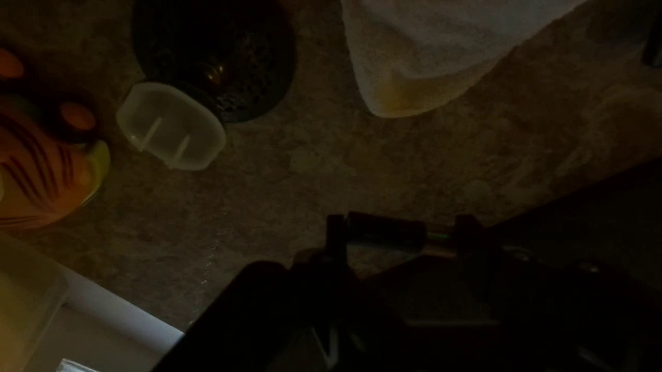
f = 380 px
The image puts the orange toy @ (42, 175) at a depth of 21.7 cm.
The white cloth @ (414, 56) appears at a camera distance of 22.1 cm.
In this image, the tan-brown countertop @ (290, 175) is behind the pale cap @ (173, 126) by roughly 13.1 cm.
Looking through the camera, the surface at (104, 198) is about 29.4 cm away.
